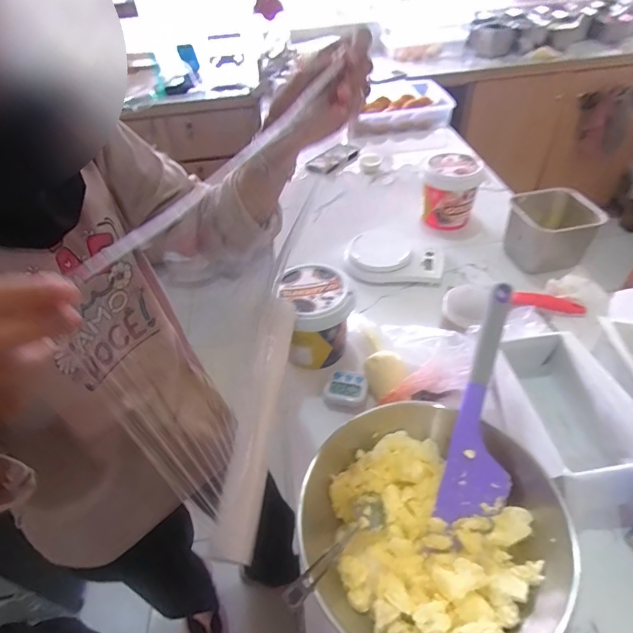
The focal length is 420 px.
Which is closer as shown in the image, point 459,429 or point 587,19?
point 459,429

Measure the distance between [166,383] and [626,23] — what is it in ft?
7.621

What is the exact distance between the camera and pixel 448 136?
135.7 centimetres

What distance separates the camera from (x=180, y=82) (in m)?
1.680

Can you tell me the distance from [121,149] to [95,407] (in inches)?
11.37

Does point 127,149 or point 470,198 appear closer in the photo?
point 127,149

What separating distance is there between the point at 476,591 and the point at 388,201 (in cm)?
89.1

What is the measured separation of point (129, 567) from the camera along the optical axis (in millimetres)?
689

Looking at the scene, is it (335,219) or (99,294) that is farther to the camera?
(335,219)

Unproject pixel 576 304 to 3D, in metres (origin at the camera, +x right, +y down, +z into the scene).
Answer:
(0.450, -0.021, 0.724)

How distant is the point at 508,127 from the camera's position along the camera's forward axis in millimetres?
1872

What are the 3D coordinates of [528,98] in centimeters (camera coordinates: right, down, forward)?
(91.3, -93.8, 180.2)

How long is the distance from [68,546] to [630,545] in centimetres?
69.5

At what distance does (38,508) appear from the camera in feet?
1.705

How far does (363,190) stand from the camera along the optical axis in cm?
107.8

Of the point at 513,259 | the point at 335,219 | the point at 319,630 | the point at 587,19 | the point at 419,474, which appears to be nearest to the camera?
the point at 319,630

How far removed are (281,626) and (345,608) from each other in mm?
856

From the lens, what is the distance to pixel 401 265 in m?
0.811

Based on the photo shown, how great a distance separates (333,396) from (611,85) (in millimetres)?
2000

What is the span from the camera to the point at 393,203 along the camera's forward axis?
1098 millimetres

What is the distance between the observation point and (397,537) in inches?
18.10

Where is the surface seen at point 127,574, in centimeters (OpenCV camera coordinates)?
(-31.7, 43.1, 70.1)

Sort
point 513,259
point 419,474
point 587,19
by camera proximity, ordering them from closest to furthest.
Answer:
1. point 419,474
2. point 513,259
3. point 587,19
